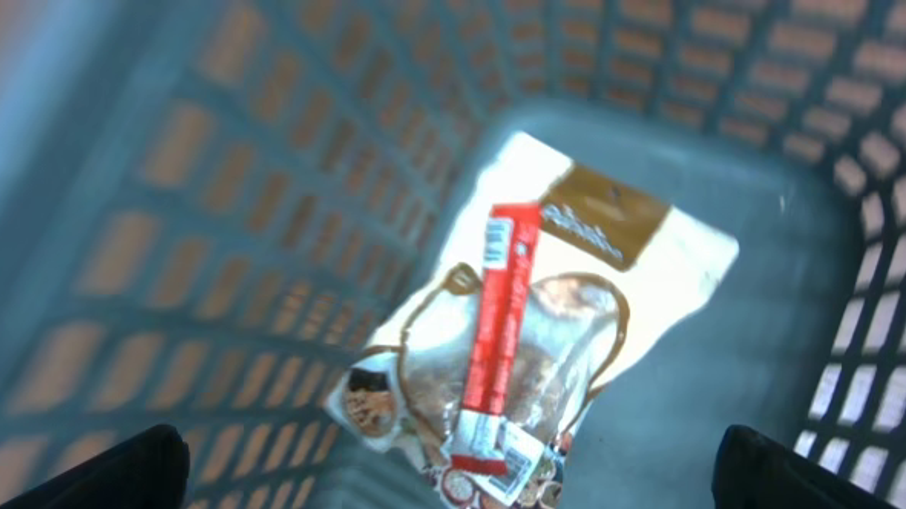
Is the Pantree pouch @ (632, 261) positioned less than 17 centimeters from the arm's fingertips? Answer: No
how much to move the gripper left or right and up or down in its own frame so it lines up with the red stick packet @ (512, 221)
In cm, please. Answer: right: 4.3; down: 3.1
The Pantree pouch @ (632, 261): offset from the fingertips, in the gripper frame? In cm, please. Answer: right: 11.3; down: 5.0; forward: 20.0
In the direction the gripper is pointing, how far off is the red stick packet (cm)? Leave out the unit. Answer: 21.7
